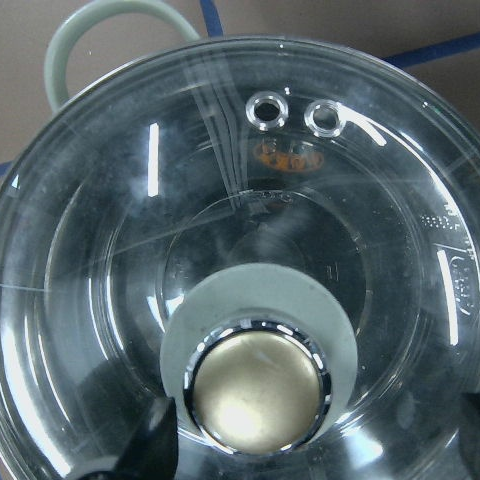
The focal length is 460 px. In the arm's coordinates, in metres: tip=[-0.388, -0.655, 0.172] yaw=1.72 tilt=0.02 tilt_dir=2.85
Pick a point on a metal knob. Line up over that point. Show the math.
Metal knob: at (259, 388)
Spot straight below the gripper: (314, 407)
Error right in the image ~ -0.019 m
Error up in the image ~ 0.017 m
Image right, in the arm's axes = (cos(yaw), sin(yaw)) = (cos(1.72), sin(1.72)) = (-0.149, 0.989)
Image up, in the arm's axes = (-sin(yaw), cos(yaw)) = (-0.989, -0.149)
Move = error right * image right + error up * image up = -0.019 * (-0.149, 0.989) + 0.017 * (-0.989, -0.149) = (-0.014, -0.021) m
Target = tip + move = (-0.388, -0.655) + (-0.014, -0.021) = (-0.402, -0.676) m
Distance to move = sqrt((-0.014)**2 + (-0.021)**2) = 0.025 m
Lined up before the move (within 0.02 m)? 0.025 >= 0.02, so no
